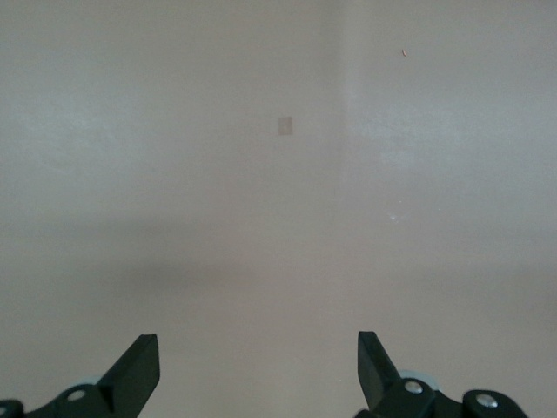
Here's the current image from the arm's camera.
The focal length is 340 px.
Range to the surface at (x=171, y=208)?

0.584 m.

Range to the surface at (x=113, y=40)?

0.545 m.

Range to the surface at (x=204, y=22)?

0.543 m.

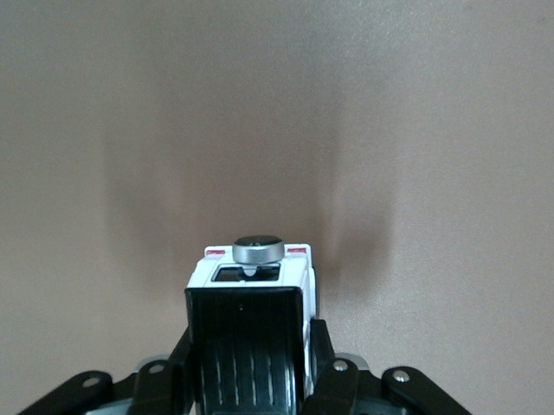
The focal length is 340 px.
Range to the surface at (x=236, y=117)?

0.161 m.

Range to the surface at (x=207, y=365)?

0.123 m.

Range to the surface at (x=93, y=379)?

0.108 m.

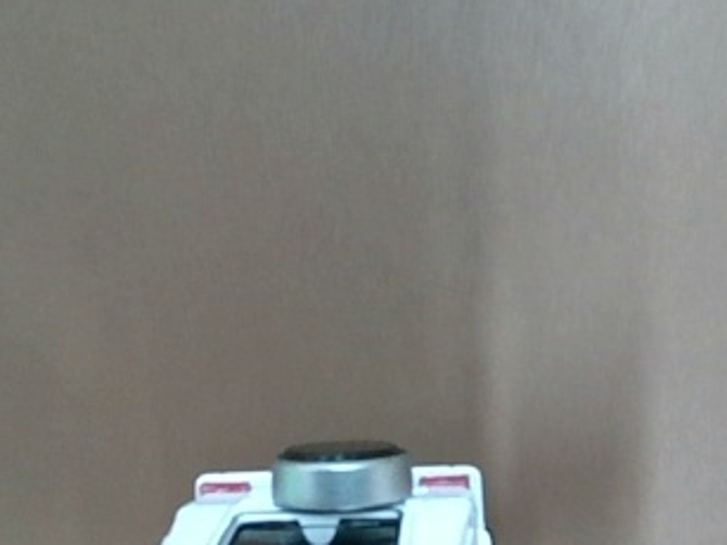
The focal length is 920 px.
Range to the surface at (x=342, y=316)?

0.168 m.

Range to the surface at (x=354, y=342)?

0.167 m.

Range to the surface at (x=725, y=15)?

0.162 m.

